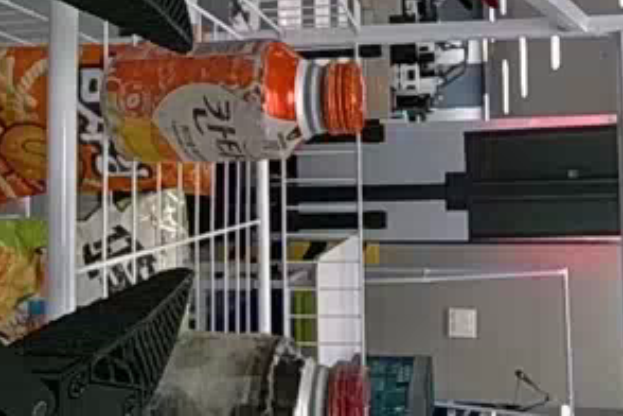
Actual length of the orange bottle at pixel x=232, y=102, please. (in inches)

Roughly 5.2 inches.

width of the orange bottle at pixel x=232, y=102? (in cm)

Roughly 5.7 centimetres.

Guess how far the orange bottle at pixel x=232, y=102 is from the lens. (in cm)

Roughly 22.0 centimetres.

